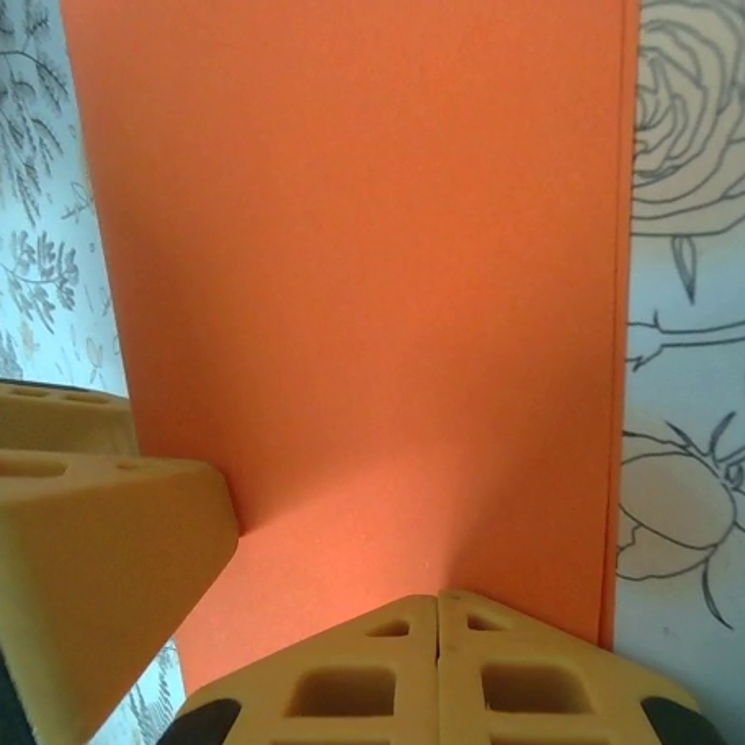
how much to move the arm left or right and up or down so it lines up with the orange paper at (363, 196)
(in metres) Leave out the unit. Use signs: + is left and up.
Answer: [0.010, 0.058]
How far ahead, along the approach direction, is the orange paper at (363, 196) from the gripper fingers, in metres? Leave out the unit.
Answer: 0.013
